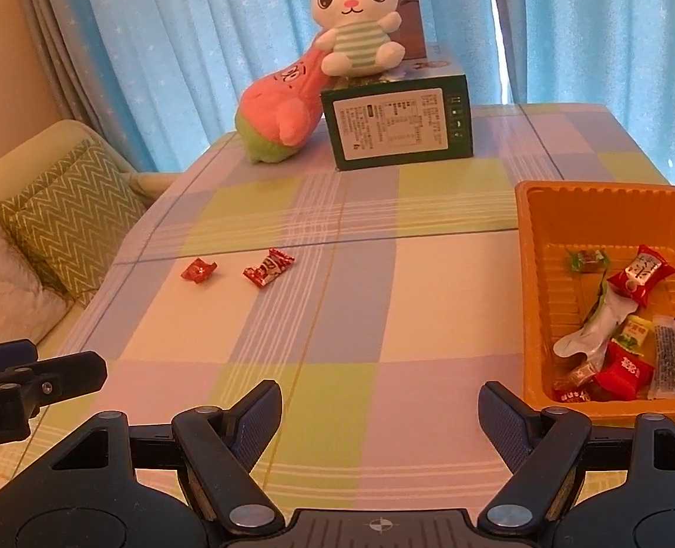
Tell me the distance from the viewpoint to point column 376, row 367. 37.3 centimeters.
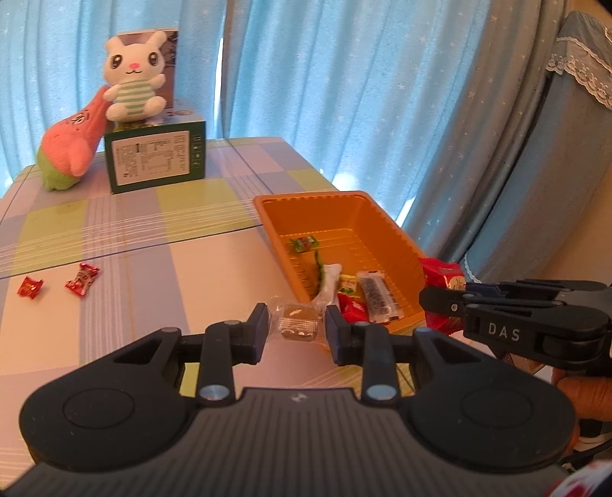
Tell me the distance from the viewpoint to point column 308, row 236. 46.5 centimeters.
